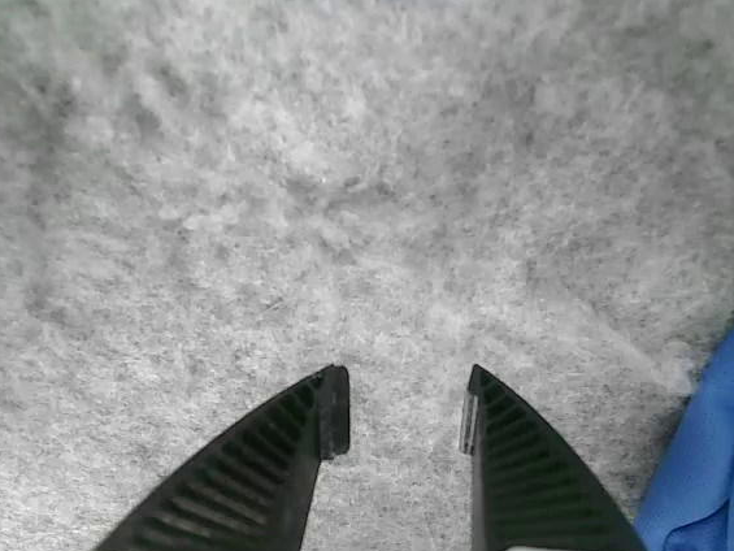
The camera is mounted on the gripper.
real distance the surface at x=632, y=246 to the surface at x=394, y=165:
56 mm
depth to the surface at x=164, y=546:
80 mm
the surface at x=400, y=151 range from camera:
121 mm
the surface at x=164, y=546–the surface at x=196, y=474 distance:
15 mm
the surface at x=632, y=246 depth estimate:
128 mm
